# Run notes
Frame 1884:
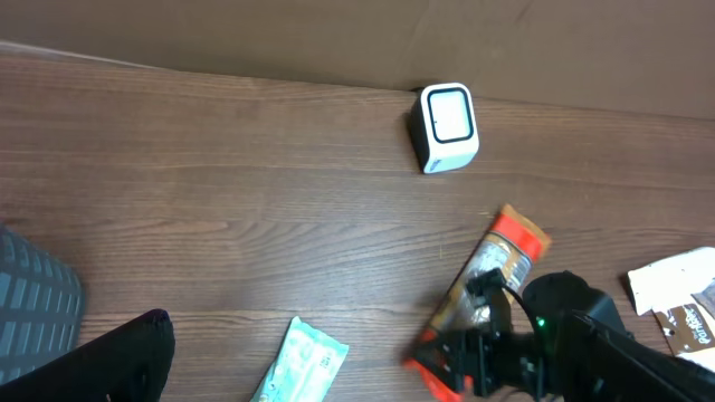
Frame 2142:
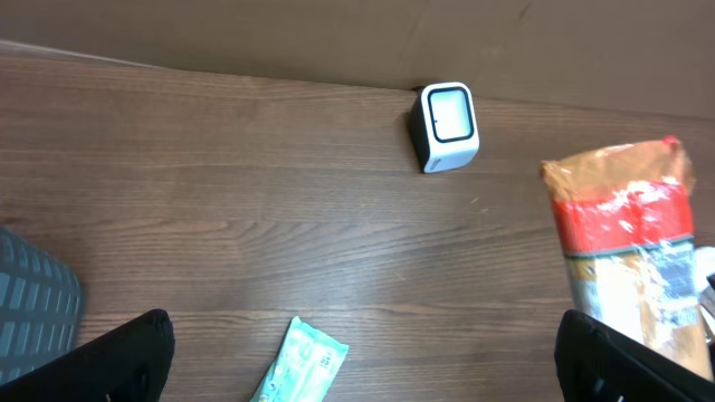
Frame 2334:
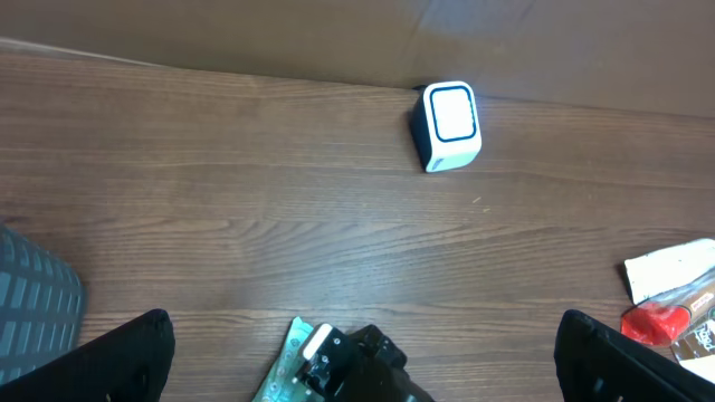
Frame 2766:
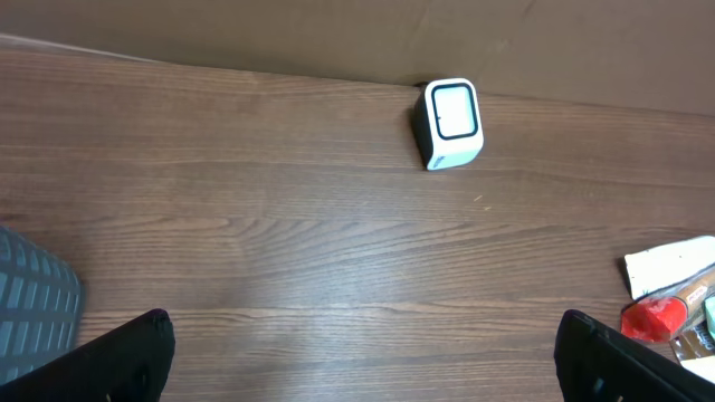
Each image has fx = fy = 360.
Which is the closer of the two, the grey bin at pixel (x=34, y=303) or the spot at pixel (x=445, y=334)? the grey bin at pixel (x=34, y=303)
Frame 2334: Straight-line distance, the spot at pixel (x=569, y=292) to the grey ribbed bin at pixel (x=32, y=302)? 69.3cm
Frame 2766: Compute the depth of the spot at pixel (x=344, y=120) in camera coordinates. 60.6cm
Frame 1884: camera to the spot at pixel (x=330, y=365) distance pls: 46.7cm
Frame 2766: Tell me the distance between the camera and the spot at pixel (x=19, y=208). 46.4cm
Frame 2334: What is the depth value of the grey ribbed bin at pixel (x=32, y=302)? 32.6cm
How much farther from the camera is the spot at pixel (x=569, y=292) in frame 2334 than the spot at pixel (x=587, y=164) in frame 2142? 32.3cm
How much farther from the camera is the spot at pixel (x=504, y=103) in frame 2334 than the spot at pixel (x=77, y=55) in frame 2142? 13.9cm
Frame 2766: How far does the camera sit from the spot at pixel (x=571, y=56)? 60.3cm
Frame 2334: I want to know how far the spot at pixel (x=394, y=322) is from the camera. 51.5cm
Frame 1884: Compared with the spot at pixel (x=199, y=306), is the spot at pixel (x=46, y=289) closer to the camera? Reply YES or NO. YES
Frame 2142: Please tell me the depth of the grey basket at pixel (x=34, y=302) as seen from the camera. 33.1cm
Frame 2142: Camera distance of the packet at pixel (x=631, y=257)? 25.3cm
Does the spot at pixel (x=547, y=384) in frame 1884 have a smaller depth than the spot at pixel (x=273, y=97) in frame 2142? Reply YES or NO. YES
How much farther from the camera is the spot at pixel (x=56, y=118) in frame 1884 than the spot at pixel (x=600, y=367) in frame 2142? 44.2cm
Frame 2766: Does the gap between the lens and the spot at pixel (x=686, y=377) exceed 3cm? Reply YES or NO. YES
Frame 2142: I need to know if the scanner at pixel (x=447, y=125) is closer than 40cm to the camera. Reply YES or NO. NO
